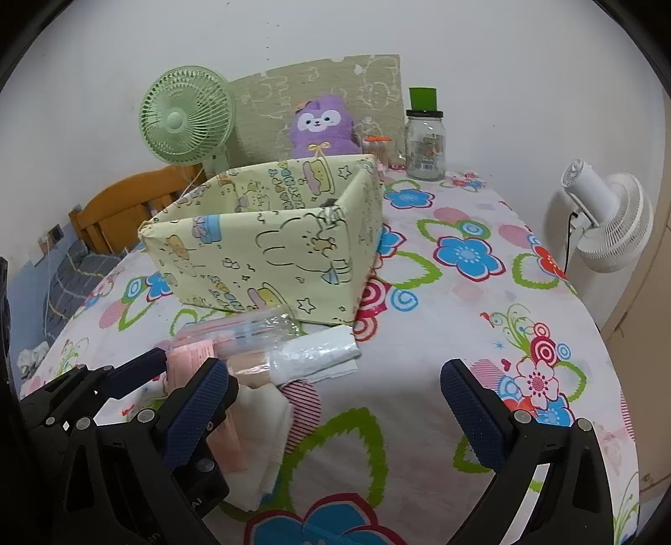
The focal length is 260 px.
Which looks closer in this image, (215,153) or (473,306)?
(473,306)

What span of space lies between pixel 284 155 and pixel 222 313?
0.508m

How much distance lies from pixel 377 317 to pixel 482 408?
0.438 ft

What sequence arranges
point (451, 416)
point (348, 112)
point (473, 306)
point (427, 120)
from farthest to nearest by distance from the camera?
point (348, 112)
point (427, 120)
point (473, 306)
point (451, 416)

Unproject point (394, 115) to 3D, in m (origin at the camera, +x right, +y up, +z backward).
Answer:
(0.138, 0.393, -0.485)

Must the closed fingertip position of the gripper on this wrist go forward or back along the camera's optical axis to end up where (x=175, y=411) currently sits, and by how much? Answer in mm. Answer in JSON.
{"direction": "back", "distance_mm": 63}

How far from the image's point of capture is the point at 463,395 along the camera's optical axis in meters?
0.086

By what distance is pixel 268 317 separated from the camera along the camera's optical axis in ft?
0.574

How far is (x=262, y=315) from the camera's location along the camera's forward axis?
176 millimetres

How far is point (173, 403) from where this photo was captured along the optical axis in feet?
0.230

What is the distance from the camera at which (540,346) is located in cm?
15.1

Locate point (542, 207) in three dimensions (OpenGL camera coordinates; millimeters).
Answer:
(596, 227, -532)

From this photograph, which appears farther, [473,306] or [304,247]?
[473,306]

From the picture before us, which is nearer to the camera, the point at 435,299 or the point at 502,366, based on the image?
the point at 502,366

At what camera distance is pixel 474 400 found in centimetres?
7.7

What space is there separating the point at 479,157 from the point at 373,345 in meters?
0.585

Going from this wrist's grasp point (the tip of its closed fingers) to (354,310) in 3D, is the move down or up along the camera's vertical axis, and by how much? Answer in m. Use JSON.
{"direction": "up", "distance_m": 0.020}

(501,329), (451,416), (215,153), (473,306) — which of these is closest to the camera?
(451,416)

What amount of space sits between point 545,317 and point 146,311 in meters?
0.417

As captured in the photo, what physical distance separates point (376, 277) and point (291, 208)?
135mm

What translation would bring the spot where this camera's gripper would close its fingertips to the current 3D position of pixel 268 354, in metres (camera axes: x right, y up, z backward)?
(-0.044, -0.008, -0.035)

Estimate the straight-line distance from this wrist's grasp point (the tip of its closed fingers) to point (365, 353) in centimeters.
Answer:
5.5

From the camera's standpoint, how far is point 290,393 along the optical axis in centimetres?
16.1

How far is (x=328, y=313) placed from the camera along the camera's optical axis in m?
0.185

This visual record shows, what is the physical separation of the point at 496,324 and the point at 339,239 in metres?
0.144

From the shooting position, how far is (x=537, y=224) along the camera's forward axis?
1.866 feet

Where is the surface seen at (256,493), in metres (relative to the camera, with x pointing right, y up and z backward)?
(-0.040, -0.109, -0.100)
